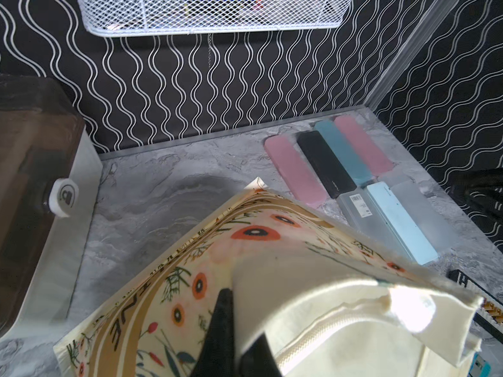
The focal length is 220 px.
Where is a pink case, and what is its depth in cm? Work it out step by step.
Location: (366, 148)
Opposite edges: (338, 116), (385, 172)
Apparent span = sqrt((385 - 338)^2 + (172 - 116)^2) = 73 px
Real span ≈ 21.3 cm
Depth = focal length * real span / apparent span = 220 * 21.3 / 73 = 64.2 cm
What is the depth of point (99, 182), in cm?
48.1
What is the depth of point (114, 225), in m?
0.439
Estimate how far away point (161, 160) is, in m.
0.537
